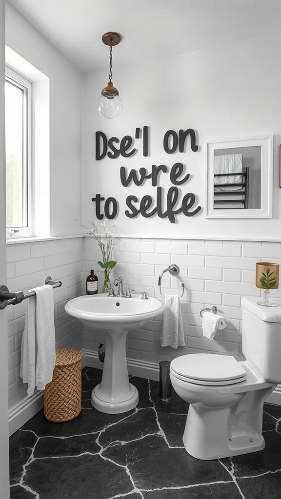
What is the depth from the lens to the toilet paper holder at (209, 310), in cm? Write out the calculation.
Opposite edges: (199, 312), (217, 309)
True size across the line of sight ≈ 13.5 cm
Size in pixels = √((217 − 199)² + (312 − 309)²) = 18 px
Focal length ≈ 330 px
Depth = focal length × true size ÷ size in pixels = 330 × 13.5 ÷ 18 = 247.5 cm
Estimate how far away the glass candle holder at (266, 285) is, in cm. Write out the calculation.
Opposite edges: (267, 262), (267, 306)
True size across the line of sight ≈ 28.5 cm
Size in pixels = 306 − 262 = 44 px
Depth = focal length × true size ÷ size in pixels = 330 × 28.5 ÷ 44 = 213.8 cm
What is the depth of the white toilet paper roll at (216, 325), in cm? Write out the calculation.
Opposite edges: (210, 310), (210, 340)
True size across the line of sight ≈ 20.8 cm
Size in pixels = 340 − 310 = 30 px
Depth = focal length × true size ÷ size in pixels = 330 × 20.8 ÷ 30 = 228.8 cm
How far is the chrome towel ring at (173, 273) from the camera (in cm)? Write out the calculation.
Opposite edges: (172, 264), (181, 297)
True size across the line of sight ≈ 26.9 cm
Size in pixels = √((181 − 172)² + (297 − 264)²) = 34 px
Depth = focal length × true size ÷ size in pixels = 330 × 26.9 ÷ 34 = 261.1 cm
